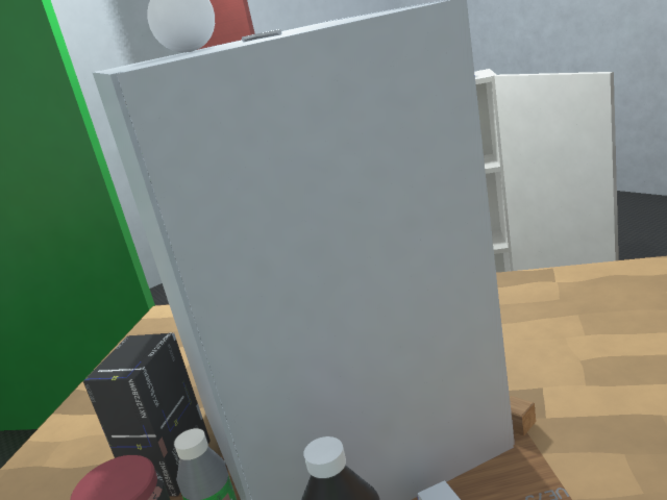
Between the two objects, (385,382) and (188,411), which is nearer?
(385,382)

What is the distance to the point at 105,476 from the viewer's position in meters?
0.603

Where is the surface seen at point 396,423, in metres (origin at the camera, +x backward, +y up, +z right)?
(-0.605, -0.174, 0.063)

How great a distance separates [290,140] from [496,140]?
62.27 inches

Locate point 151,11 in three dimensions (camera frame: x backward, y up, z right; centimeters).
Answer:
(-64.1, 25.3, -19.3)

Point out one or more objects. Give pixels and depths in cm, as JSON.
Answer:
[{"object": "bottle", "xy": [201, 469], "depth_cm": 58.6}, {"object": "box", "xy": [146, 401], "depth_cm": 67.3}, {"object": "cube", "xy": [522, 415], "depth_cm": 68.7}]

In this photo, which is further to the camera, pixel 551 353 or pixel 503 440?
pixel 551 353

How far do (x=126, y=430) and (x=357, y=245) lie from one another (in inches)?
14.50

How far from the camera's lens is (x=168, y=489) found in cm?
71.4

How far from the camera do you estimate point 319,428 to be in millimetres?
570

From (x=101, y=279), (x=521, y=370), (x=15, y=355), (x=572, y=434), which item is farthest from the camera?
(x=15, y=355)

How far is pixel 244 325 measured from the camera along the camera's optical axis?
1.675 ft

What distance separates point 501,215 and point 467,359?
61.51 inches

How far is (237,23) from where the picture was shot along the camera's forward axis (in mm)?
2162

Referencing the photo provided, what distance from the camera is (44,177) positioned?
1.720 metres

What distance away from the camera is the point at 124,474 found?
601 millimetres

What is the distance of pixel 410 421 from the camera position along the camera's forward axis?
24.09 inches

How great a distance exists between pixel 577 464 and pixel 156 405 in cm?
46.8
